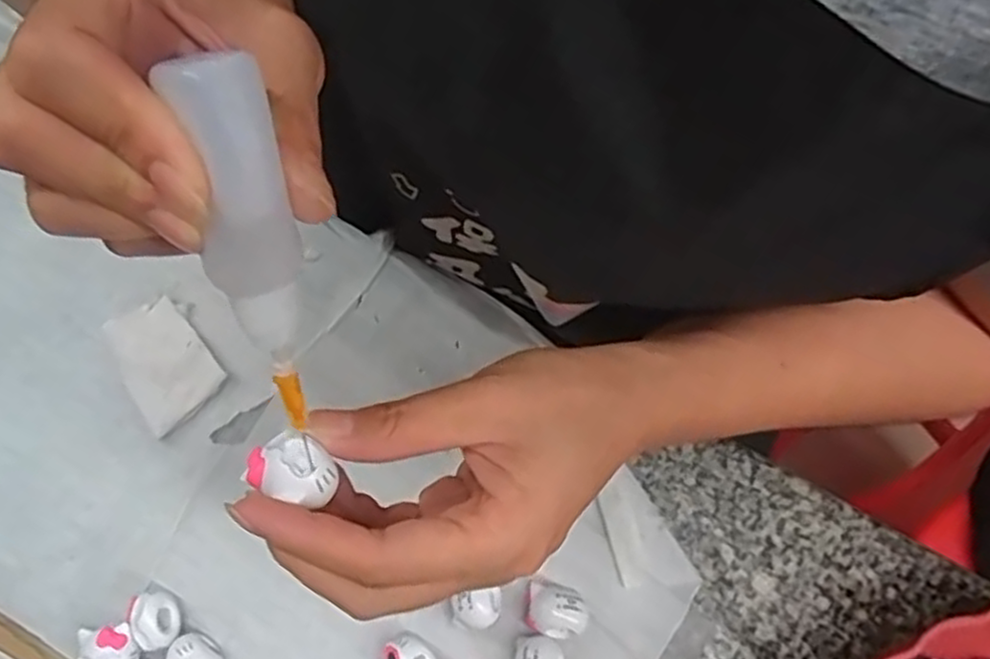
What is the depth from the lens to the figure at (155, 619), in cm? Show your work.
Opposite edges: (155, 586), (155, 652)
Real span across the view ≈ 2.9 cm
Span in the image = 652 − 586 = 66 px
Focal length ≈ 740 px
Distance = focal length × real span ÷ span in the image = 740 × 2.9 ÷ 66 = 32.5 cm
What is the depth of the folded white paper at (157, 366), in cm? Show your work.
Opposite edges: (121, 314), (190, 416)
Real span across the view ≈ 5.8 cm
Span in the image = √((190 − 121)² + (416 − 314)²) = 123 px
Distance = focal length × real span ÷ span in the image = 740 × 5.8 ÷ 123 = 34.9 cm
